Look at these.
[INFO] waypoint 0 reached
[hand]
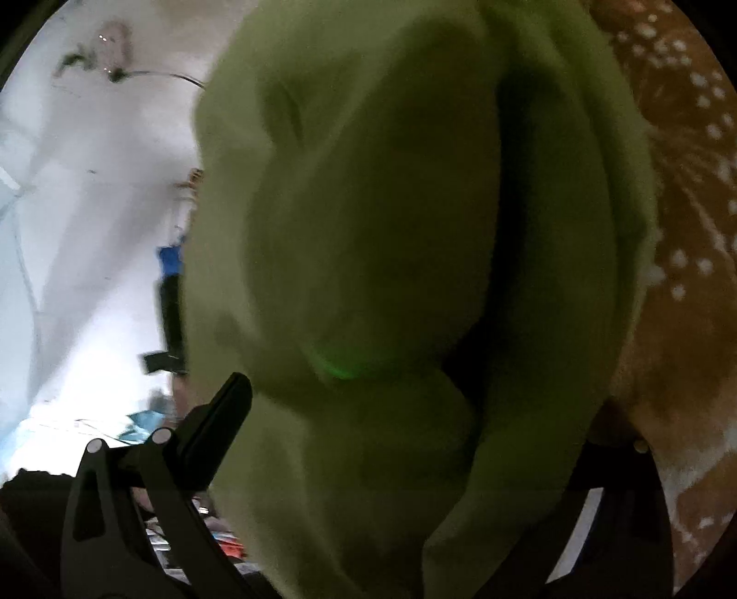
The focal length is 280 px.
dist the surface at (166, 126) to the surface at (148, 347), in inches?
42.1 in

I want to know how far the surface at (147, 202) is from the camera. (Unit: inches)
42.4 in

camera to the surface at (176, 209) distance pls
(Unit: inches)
45.9 in

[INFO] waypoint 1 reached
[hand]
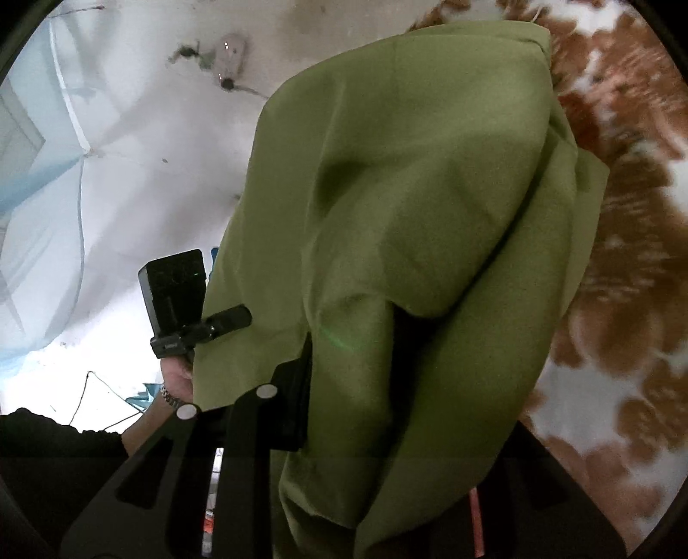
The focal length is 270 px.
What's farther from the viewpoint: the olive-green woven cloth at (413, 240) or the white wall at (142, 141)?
The white wall

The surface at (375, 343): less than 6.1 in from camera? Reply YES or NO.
YES

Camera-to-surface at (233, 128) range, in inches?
32.2 in

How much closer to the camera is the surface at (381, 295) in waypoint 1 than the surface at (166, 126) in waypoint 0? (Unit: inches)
22.3 in

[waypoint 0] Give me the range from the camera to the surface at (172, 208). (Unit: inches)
45.5 in

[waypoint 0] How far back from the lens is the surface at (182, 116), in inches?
24.1 in

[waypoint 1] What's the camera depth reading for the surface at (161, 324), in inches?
9.2 in

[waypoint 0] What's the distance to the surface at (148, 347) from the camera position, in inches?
44.7 in

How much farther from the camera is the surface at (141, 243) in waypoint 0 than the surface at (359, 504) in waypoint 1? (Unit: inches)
40.6 in

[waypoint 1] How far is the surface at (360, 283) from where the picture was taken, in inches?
3.1 in

